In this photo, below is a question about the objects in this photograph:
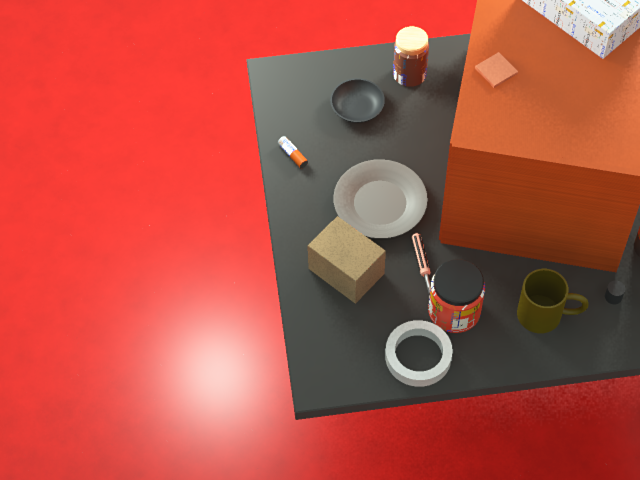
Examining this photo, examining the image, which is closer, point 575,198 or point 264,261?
point 575,198

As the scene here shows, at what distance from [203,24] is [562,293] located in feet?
4.829

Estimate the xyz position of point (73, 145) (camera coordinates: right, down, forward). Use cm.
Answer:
(-56.7, -21.7, 315.8)

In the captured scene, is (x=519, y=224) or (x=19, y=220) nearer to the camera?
(x=519, y=224)

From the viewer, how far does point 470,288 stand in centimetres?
212.8

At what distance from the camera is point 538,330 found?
7.192ft

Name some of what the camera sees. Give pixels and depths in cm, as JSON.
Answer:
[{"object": "tile", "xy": [496, 70], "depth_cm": 211.7}]

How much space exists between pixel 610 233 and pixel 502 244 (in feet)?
0.602

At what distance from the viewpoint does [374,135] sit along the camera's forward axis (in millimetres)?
2406

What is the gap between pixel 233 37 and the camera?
130.57 inches

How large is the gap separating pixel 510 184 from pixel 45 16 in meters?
1.648

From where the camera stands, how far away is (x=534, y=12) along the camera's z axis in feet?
7.164

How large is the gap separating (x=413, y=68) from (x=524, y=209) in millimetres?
392

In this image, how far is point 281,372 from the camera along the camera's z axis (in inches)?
112.27

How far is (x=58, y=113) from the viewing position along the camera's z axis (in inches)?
126.21

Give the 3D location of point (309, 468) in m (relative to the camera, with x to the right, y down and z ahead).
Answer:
(-0.021, 0.456, 2.741)

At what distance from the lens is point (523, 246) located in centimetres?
224.7

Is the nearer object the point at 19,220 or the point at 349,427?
the point at 349,427
